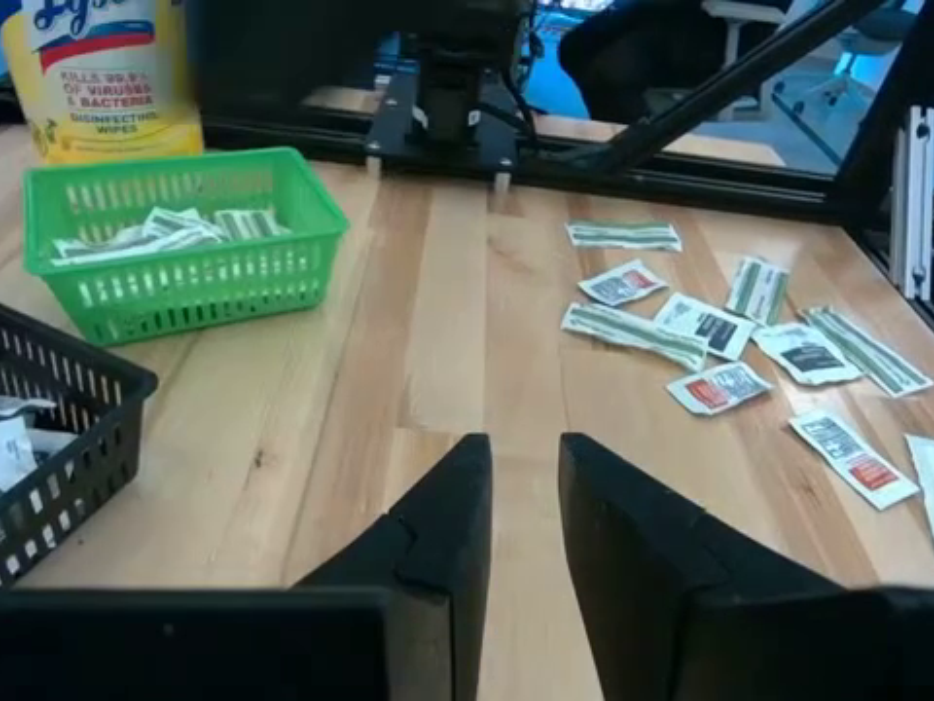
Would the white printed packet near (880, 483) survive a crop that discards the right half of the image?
No
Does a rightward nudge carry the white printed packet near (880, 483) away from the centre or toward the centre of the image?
Away from the centre
